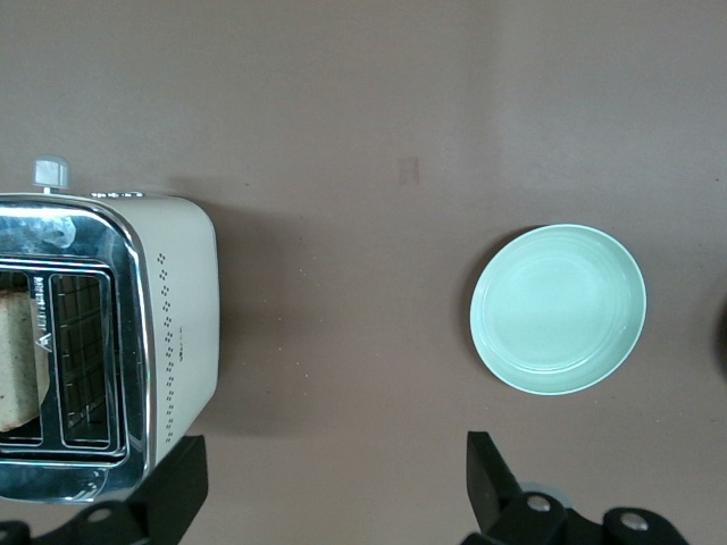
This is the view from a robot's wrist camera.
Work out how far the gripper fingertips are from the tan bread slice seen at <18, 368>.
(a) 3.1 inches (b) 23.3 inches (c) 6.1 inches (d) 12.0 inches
(d)
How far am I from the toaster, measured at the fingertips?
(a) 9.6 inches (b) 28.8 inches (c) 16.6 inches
(a)
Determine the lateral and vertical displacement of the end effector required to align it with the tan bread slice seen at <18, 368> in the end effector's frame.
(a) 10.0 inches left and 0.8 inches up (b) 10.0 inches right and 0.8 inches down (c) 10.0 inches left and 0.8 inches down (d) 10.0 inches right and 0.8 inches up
(c)
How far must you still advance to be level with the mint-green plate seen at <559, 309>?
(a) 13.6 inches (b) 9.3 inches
(a)
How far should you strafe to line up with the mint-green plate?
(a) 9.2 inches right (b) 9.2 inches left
(a)
